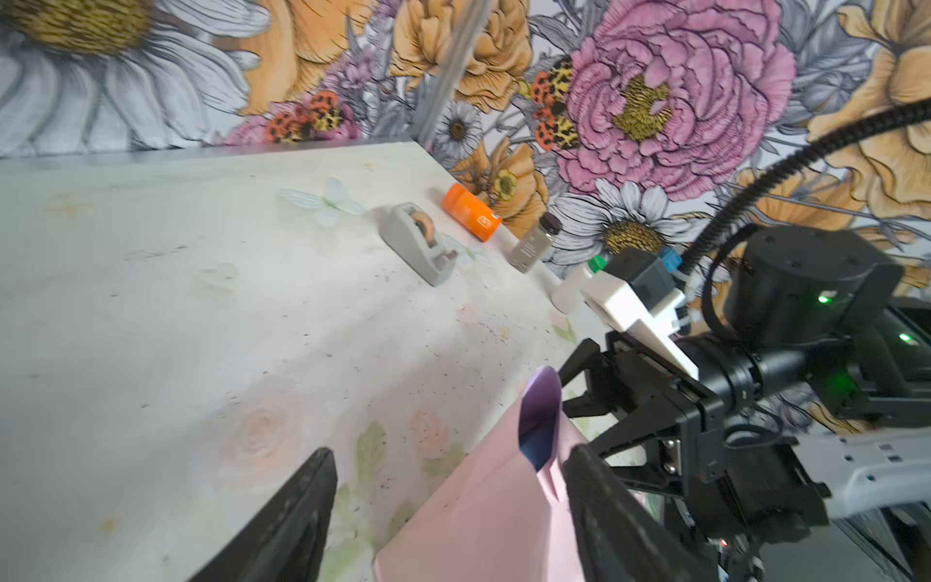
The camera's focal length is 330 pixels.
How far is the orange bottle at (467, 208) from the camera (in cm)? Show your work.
Real size ~ 10.7 cm
Opposite edges: (447, 192), (494, 231)
Apparent size = sqrt((494 - 447)**2 + (231 - 192)**2) = 61 px
Depth = focal length * real size / apparent size = 330 * 10.7 / 61 = 57.9 cm
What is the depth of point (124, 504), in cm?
20.8
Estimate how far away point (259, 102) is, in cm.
47.4
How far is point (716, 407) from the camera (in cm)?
20.3
